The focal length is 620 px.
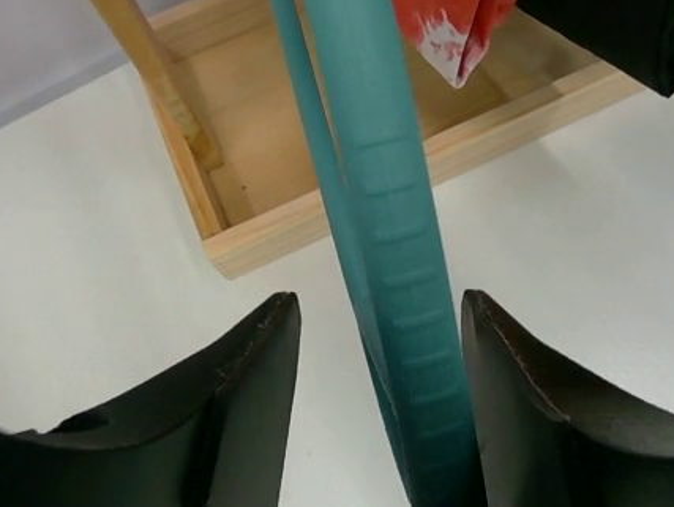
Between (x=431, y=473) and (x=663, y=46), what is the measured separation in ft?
1.015

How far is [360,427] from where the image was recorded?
17.22 inches

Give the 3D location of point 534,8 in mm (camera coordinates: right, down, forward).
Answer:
(130, -161, 390)

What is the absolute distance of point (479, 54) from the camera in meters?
0.349

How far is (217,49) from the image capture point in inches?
22.34

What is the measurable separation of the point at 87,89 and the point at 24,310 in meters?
0.211

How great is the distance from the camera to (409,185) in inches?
3.06

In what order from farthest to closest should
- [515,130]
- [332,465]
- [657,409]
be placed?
[515,130]
[332,465]
[657,409]

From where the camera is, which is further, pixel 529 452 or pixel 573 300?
pixel 573 300

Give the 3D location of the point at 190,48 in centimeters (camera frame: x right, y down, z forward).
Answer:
(-13.3, -18.7, 56.0)

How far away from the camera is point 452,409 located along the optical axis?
3.58 inches

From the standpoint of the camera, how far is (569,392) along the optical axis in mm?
83

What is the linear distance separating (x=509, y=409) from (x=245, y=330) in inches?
1.97

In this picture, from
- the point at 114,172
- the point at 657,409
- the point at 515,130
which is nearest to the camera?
the point at 657,409

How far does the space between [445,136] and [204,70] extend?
24.2 centimetres

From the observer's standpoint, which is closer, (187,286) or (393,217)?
(393,217)

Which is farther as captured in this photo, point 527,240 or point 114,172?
point 114,172

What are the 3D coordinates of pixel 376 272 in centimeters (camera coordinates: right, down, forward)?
(0.5, 0.2, 8.3)

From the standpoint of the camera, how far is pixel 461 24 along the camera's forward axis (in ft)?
1.022

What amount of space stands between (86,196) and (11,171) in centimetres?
8.0

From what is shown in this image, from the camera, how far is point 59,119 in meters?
0.570

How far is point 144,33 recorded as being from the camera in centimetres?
36.7

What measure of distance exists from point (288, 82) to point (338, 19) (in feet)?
1.610
